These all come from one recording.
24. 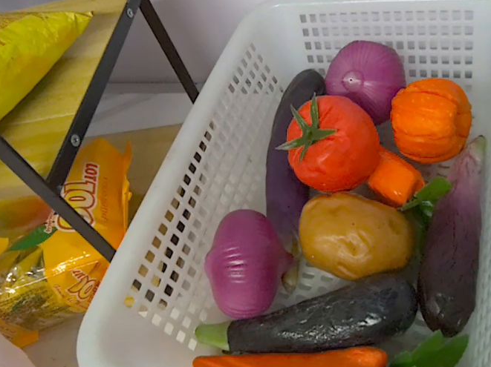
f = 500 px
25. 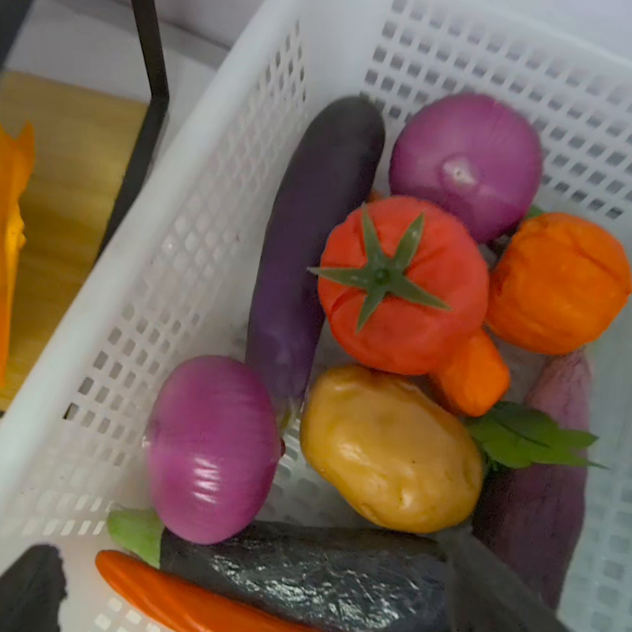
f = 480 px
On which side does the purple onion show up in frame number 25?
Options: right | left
left
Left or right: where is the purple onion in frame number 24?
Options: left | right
right
